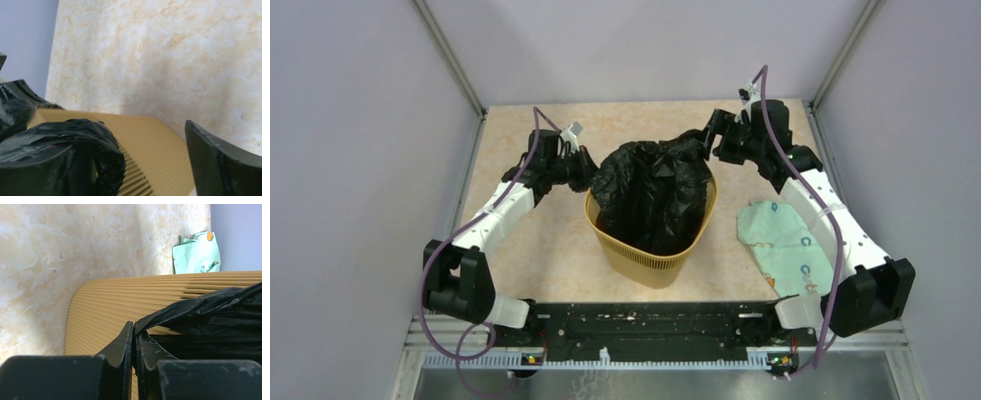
sideways offset the bag at (57,151) vs gripper
Answer in cm. Roughly is fine. Number only. Count left as positive.
4
gripper to the bin at (156,147): go left or go right?
right
The bin at (156,147): how far in front of the fingers, along the direction the hand points? Answer in cm. Roughly is fine. Number only.
5
